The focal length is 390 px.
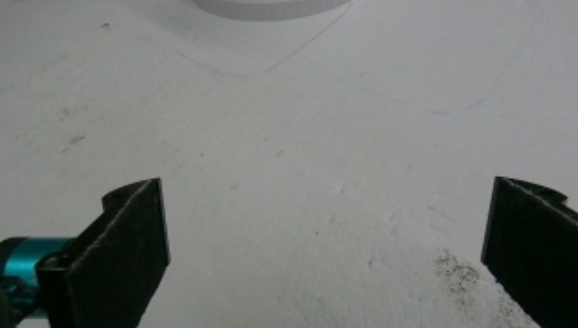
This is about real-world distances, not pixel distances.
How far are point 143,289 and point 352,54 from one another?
23.6 cm

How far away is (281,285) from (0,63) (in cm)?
29.5

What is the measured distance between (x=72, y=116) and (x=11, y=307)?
22.6cm

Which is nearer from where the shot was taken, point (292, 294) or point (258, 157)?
point (292, 294)

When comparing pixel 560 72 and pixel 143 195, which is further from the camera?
pixel 560 72

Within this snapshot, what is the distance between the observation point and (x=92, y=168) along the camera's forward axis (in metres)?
0.222

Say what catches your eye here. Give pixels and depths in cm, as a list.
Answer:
- white sheet (290,148): 22.2 cm

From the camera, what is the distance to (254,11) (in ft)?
1.048

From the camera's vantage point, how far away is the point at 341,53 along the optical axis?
28.3 cm

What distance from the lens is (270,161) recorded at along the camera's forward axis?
216 mm

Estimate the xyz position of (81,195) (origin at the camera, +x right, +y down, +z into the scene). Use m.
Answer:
(-0.112, 0.017, 0.208)

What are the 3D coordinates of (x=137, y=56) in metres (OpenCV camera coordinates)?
(-0.115, -0.081, 0.299)

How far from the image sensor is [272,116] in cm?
24.2

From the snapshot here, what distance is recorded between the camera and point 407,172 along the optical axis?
0.205m

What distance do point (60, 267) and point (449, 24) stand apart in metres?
0.311

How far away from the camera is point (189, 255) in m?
0.180

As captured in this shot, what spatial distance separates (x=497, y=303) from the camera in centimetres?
15.5
